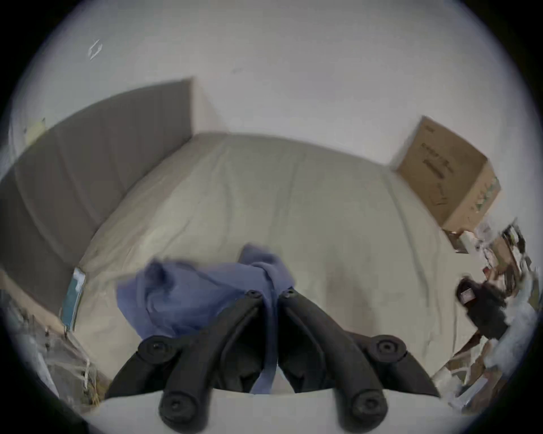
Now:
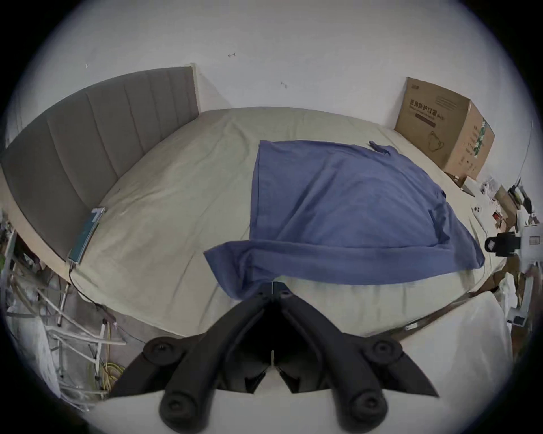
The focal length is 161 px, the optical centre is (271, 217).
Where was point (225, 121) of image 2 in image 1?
[216, 158]
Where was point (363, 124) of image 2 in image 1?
[368, 168]
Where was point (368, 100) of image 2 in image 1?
[377, 138]
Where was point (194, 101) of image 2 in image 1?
[188, 122]
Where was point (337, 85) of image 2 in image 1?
[347, 119]
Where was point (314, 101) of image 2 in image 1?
[318, 135]
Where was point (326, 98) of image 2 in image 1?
[332, 132]
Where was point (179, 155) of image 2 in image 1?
[157, 215]
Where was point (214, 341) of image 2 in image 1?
on the gripper
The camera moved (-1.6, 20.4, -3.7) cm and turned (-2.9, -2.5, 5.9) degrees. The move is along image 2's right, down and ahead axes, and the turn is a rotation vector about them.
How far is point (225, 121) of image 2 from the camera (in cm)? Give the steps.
In image 1: (216, 158)
Lens distortion: too large to triangulate
Depth by eye ≈ 66.2 cm
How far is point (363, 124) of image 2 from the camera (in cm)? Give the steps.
In image 1: (368, 168)
Lens distortion: too large to triangulate
Depth by eye ≈ 79.3 cm
